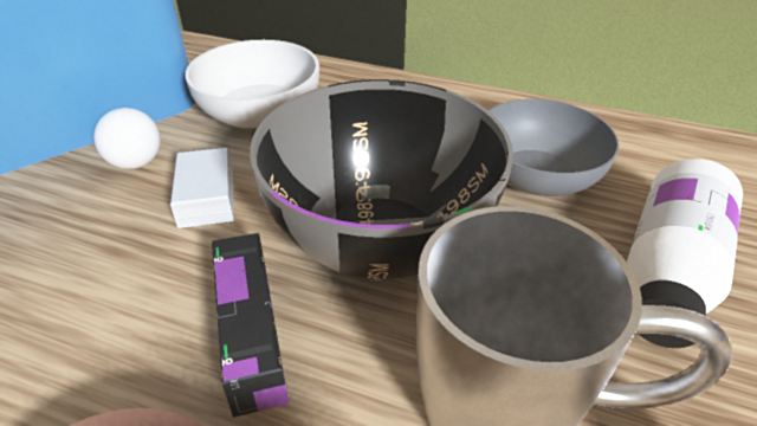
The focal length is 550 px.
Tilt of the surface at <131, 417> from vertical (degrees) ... 90
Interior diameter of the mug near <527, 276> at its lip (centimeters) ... 6.8
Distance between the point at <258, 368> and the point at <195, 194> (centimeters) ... 13.4
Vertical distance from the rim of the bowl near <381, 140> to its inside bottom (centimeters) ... 6.4
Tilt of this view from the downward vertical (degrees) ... 49
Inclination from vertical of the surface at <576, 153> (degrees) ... 48
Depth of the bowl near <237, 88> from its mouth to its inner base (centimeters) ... 3.0
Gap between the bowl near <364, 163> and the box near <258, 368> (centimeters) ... 1.3
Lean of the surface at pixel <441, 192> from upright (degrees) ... 38
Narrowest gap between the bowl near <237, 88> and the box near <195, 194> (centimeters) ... 3.1
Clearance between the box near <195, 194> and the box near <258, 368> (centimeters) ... 4.3
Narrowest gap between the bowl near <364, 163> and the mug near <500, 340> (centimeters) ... 1.2
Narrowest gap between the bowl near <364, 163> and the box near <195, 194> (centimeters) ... 3.7
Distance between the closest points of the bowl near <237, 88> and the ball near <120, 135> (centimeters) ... 3.3
